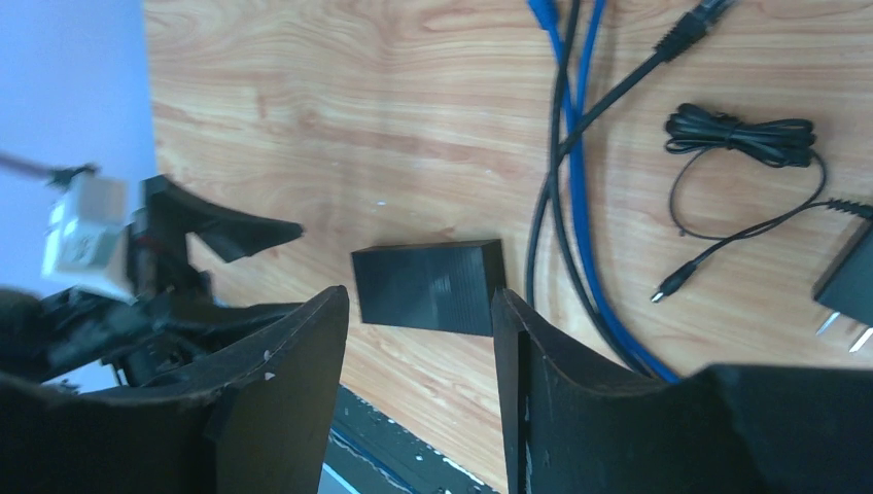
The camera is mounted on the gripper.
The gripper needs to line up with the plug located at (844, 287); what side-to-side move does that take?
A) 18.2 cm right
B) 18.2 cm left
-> A) 18.2 cm right
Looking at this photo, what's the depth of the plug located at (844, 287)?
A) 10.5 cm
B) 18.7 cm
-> B) 18.7 cm
